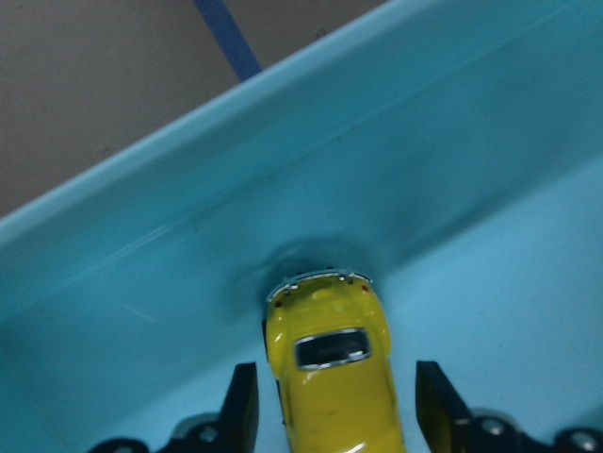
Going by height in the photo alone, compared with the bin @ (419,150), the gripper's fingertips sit lower.
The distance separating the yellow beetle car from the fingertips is 2.3 centimetres.
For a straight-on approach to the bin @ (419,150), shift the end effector 3.5 centimetres right and 8.6 centimetres up.
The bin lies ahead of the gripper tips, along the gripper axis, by 2.6 centimetres.
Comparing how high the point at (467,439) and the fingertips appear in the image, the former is lower.
